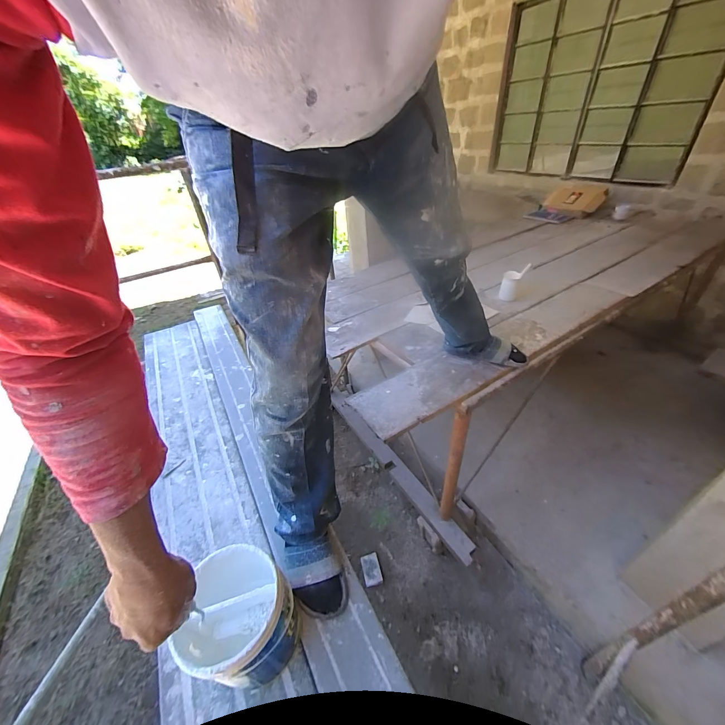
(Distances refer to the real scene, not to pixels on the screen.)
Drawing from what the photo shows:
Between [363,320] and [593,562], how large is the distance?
1.279 metres

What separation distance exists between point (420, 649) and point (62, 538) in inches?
65.94

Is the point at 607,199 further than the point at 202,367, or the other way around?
the point at 607,199

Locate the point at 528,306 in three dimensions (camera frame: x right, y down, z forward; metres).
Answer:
(0.706, -0.239, 1.353)

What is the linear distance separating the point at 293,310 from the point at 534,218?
234.5 centimetres

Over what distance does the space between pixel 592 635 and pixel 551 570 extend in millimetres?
197

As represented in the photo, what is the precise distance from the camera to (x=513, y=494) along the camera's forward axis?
1.449m

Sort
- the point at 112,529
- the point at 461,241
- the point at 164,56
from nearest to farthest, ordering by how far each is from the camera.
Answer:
the point at 164,56, the point at 112,529, the point at 461,241

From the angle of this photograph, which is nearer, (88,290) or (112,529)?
(88,290)

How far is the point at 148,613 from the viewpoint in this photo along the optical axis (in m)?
0.327

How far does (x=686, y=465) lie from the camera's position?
1.388 m

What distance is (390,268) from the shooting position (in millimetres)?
1717

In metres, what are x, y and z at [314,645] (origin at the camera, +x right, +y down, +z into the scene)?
(-0.091, 0.535, 0.601)

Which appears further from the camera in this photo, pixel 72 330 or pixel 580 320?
pixel 580 320

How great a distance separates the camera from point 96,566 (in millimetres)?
1397

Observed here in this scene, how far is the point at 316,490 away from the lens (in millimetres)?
646

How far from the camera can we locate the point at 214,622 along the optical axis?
1.783 ft

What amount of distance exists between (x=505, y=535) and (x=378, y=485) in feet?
2.113

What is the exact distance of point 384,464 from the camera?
161.5 cm

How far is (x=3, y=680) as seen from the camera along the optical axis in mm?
1106

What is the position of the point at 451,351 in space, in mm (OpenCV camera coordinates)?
(313, -38, 1116)

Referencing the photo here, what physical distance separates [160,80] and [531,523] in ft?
5.470

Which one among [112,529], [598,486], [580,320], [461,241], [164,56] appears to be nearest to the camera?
[164,56]
